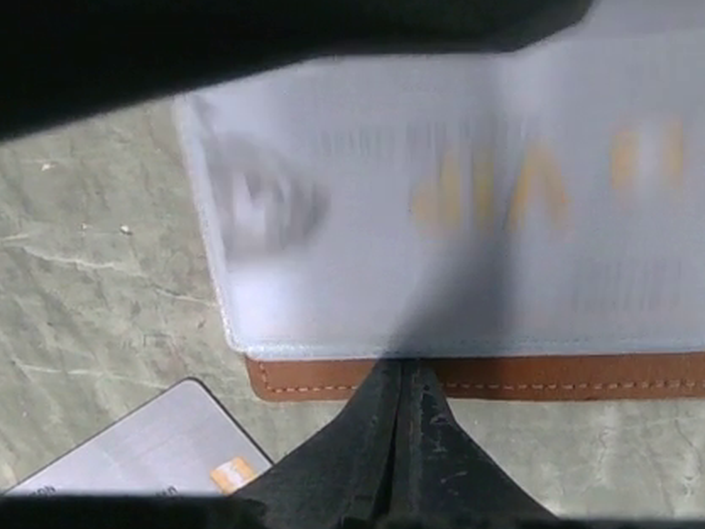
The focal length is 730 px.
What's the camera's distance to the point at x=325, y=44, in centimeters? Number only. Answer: 6.8
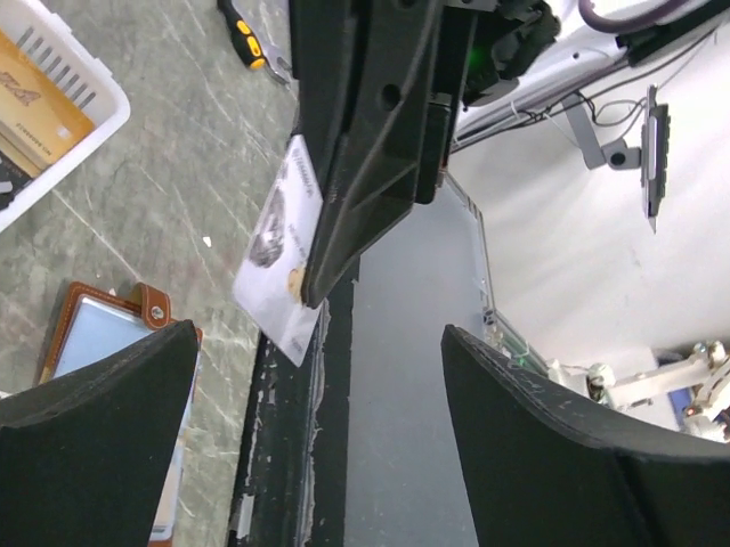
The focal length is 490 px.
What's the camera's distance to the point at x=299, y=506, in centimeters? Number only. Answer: 40.3
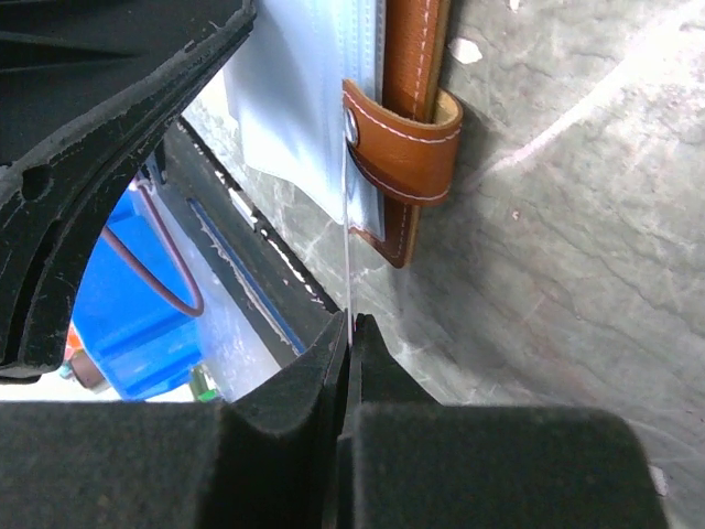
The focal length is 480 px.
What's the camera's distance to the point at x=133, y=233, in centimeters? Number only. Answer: 56.3
